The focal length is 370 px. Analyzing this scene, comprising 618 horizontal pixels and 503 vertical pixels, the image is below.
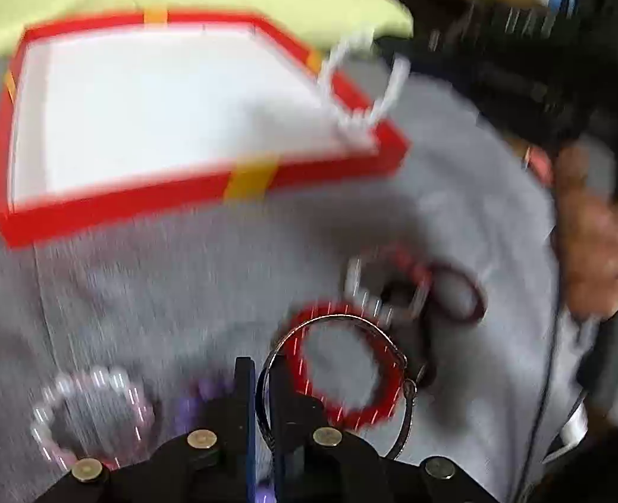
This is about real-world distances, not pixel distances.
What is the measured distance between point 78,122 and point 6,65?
0.556 ft

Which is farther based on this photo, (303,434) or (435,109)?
(435,109)

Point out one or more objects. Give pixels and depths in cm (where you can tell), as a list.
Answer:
- pink-white bead bracelet [65,400]
- red bead bracelet [366,409]
- red box [113,213]: 15.7 cm
- thin silver bangle [398,358]

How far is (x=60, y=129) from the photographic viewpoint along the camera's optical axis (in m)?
0.186

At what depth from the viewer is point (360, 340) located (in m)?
0.171

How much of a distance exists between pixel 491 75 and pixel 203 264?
0.175m

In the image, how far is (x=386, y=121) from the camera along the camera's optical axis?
10.53 inches

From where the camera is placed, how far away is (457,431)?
162 mm

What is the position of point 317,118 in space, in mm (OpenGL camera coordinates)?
(9, 106, -279)

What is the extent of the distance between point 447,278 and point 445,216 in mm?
65

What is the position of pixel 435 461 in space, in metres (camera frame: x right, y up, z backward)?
(0.029, -0.045, -0.067)

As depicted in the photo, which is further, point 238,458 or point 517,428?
point 517,428

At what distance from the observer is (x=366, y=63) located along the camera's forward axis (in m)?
0.474

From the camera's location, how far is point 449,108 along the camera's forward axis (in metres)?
0.479

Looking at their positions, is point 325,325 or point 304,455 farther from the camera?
point 325,325

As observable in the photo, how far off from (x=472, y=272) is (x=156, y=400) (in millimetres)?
213

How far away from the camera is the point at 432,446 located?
0.152 meters

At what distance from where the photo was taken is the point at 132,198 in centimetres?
15.7
